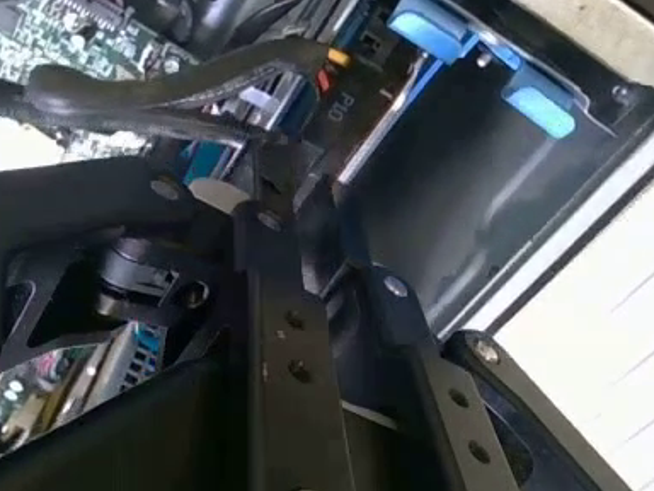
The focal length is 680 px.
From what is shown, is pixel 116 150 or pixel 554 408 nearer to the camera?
pixel 554 408

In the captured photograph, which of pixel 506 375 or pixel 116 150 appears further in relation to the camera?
pixel 116 150

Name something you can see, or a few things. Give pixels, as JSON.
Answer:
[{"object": "black disk wire", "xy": [121, 94]}]

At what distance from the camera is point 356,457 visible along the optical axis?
0.275ft

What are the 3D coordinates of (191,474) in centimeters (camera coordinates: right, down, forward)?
(-1.4, 2.4, 7.1)

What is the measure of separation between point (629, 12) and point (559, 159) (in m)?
0.056

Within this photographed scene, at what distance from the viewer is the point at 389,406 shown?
9.6cm

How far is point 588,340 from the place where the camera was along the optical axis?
1.274ft

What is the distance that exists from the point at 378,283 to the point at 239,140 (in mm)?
54

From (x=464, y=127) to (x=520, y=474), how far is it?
158 mm

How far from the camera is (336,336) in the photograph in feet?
0.389

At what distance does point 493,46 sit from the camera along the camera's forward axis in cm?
15.7

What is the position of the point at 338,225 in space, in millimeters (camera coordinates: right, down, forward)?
(2, -4, 133)

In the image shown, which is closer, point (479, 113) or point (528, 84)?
point (528, 84)

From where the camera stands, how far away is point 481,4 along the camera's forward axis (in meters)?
0.148

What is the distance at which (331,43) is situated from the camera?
0.150m

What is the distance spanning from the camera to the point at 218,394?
83mm

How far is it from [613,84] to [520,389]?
3.10 inches
